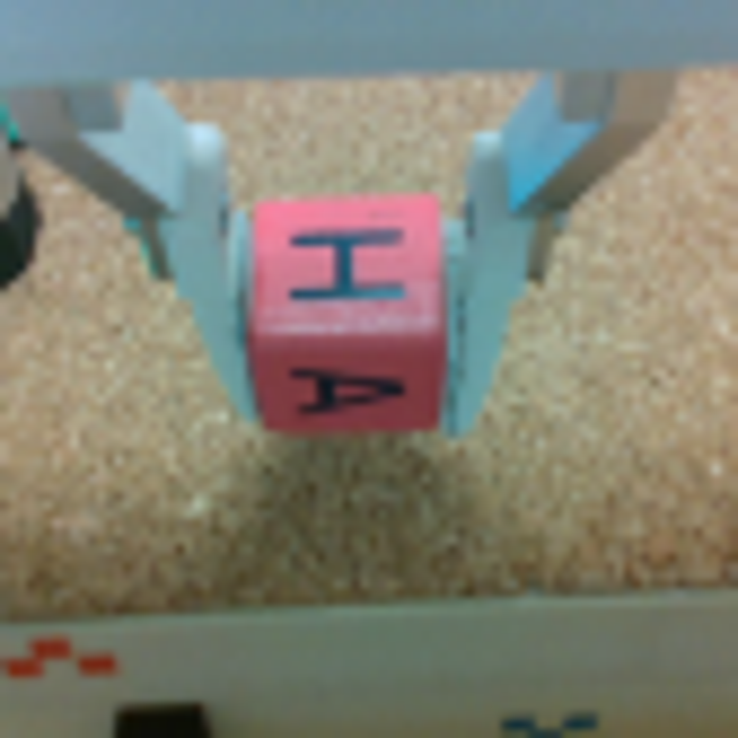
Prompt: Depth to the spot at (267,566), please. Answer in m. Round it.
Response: Its depth is about 0.20 m.

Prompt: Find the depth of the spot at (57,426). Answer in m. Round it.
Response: Its depth is about 0.22 m.

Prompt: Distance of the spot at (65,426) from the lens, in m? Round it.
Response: Maybe 0.22 m.

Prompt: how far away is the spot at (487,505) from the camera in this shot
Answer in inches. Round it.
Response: About 8 in from the camera.

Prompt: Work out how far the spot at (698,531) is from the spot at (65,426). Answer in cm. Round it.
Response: They're about 15 cm apart.

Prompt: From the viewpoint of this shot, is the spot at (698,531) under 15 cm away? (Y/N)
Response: N.

